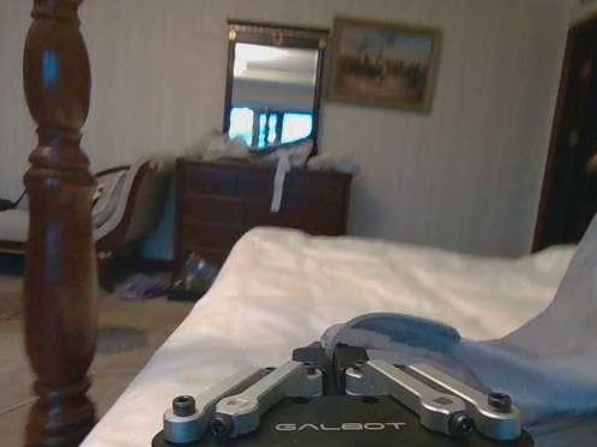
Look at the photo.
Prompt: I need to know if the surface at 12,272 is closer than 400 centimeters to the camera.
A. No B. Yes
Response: B.

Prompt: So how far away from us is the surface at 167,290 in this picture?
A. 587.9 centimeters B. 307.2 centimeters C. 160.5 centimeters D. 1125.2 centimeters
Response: B.

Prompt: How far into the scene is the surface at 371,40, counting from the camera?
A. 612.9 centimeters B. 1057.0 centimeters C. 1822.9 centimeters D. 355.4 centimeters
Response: D.

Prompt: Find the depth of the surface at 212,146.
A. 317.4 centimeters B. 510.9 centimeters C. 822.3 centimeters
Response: A.

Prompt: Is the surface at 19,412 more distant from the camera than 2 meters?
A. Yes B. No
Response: B.

